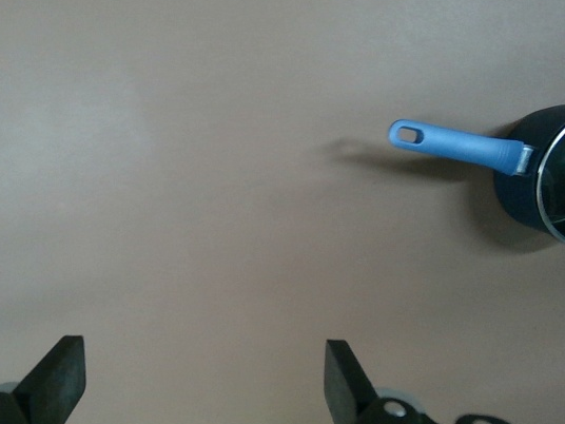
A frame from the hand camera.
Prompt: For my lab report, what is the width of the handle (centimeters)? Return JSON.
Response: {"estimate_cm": 3}

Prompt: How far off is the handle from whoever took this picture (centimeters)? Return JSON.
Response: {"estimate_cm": 42}

